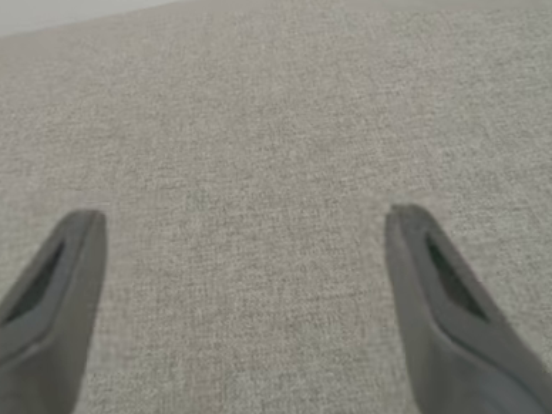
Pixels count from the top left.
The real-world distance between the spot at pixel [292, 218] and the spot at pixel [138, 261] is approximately 4.9 cm.
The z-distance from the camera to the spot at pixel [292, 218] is 21.8 cm.
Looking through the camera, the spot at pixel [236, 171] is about 23.9 cm away.
